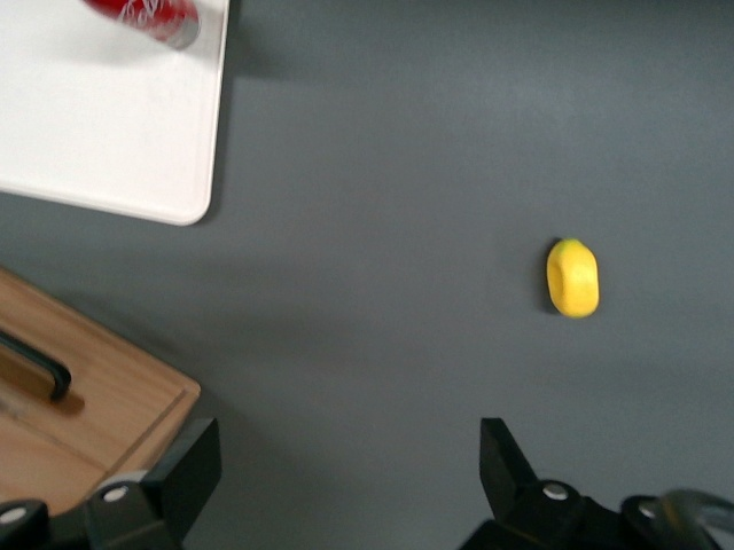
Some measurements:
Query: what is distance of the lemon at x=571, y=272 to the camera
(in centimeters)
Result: 44.5
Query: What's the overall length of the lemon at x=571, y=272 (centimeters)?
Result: 8.2
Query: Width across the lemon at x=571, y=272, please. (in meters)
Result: 0.050
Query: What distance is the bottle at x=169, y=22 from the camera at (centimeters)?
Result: 39.0
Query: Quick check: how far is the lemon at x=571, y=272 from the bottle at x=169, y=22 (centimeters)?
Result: 44.6
